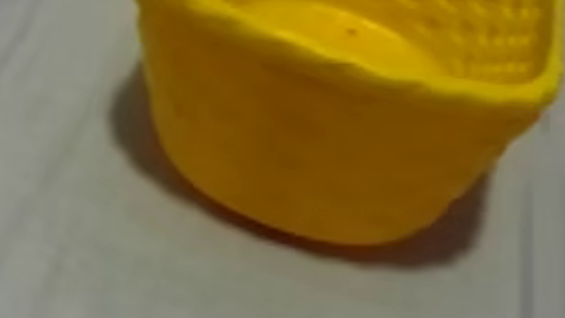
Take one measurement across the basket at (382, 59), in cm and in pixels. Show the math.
Actual size ~ 17.3 cm
Opposite edges: (145, 59), (561, 59)
Size in the image = 561 - 145 = 416 px
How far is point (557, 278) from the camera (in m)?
0.396
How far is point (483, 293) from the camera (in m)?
0.373
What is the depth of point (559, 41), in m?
0.347
